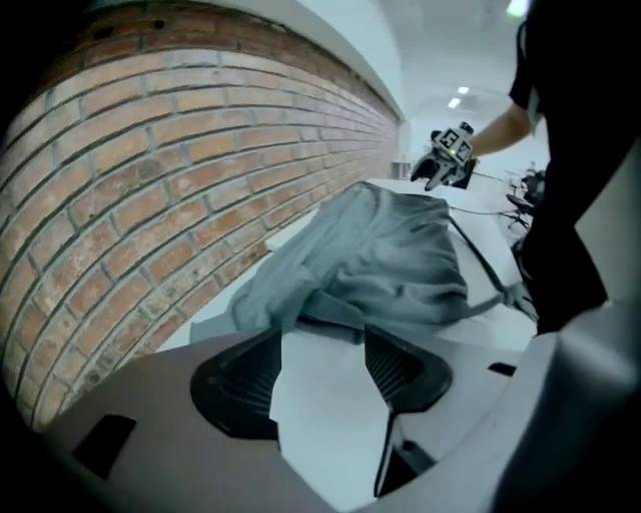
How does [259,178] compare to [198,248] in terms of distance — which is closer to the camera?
[198,248]

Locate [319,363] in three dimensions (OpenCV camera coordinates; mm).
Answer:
(-5, 133, 162)

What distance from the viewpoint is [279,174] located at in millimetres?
423

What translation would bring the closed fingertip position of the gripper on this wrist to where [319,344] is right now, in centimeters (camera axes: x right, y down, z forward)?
(-1.3, 6.4, 7.2)

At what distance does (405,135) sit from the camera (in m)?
1.980

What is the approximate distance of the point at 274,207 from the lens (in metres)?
0.445

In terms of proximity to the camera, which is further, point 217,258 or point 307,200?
point 307,200

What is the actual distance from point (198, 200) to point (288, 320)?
1.005ft

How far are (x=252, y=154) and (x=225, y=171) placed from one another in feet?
0.297

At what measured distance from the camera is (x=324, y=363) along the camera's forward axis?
0.162 m

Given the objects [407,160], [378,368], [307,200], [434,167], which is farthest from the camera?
[407,160]

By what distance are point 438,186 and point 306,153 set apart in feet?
2.192

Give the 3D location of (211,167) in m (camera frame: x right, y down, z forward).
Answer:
(-0.246, -0.192, 0.259)

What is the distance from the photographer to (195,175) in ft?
0.776

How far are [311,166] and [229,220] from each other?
375 millimetres

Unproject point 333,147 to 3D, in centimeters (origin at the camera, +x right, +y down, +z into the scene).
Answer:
(4.2, -49.5, 61.1)

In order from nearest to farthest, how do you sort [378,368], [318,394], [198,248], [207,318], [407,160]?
[378,368] < [318,394] < [207,318] < [198,248] < [407,160]

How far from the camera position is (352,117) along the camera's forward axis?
681 millimetres

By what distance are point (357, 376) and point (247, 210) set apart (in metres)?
0.419

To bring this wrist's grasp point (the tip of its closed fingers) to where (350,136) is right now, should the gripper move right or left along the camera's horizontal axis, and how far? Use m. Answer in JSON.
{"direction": "right", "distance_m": 0.137}

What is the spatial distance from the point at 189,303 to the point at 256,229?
0.259 metres

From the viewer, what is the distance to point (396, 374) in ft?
0.192

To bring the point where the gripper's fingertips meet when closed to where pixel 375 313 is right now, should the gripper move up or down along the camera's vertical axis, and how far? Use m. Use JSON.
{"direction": "down", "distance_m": 0.025}

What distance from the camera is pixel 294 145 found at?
43.5 cm

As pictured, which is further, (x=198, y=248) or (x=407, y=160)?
(x=407, y=160)

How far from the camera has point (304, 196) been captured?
21.60 inches

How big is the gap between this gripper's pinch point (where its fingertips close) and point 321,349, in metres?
0.096
